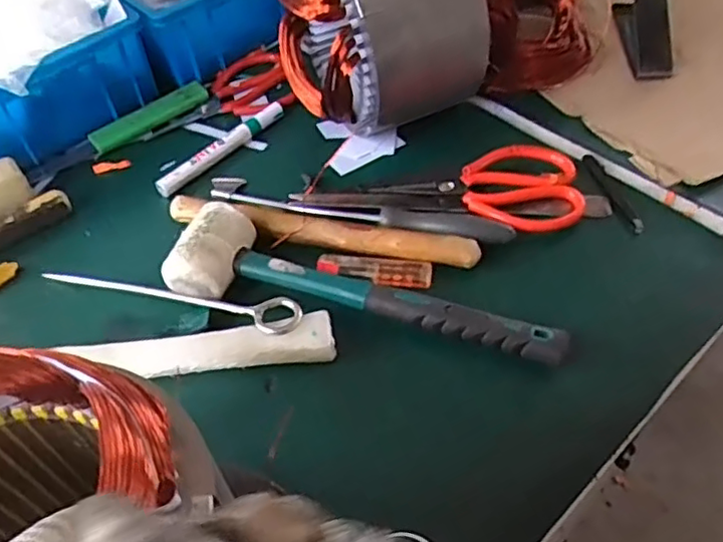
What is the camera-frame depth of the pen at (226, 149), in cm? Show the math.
Opposite edges: (157, 192), (283, 107)
Real size across the line of sight ~ 13.6 cm
Size in pixels = sqrt((283 - 157)**2 + (192 - 107)**2) = 152 px
Focal length ~ 650 px
Distance from the camera = focal length * real size / size in pixels = 650 * 13.6 / 152 = 58.2 cm
